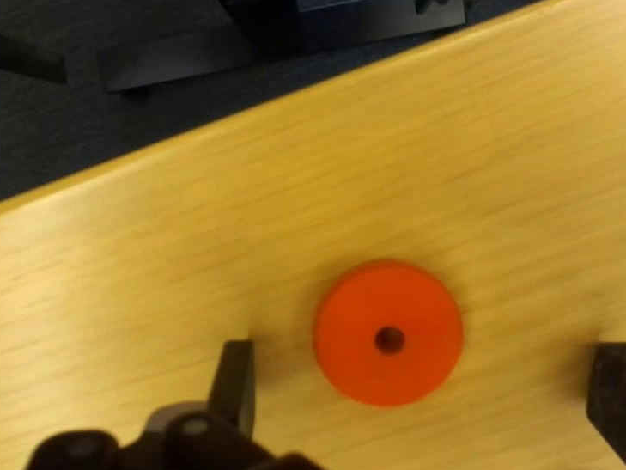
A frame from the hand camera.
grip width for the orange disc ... 36 millimetres.
